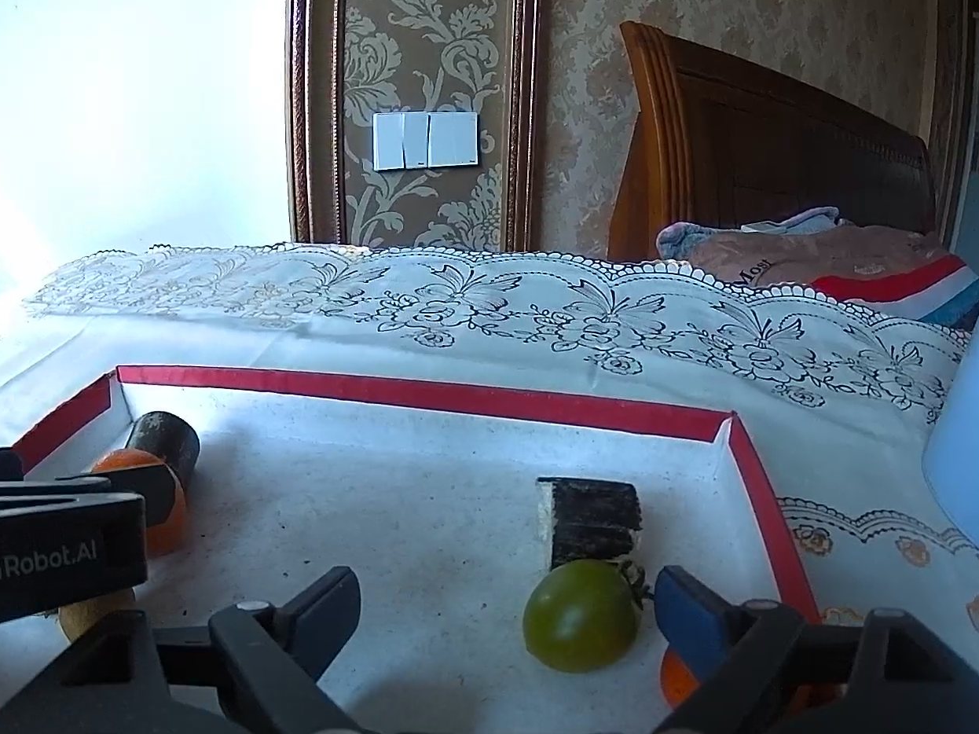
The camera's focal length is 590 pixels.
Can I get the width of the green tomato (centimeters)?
3.3 centimetres
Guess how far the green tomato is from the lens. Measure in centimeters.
15.6 centimetres
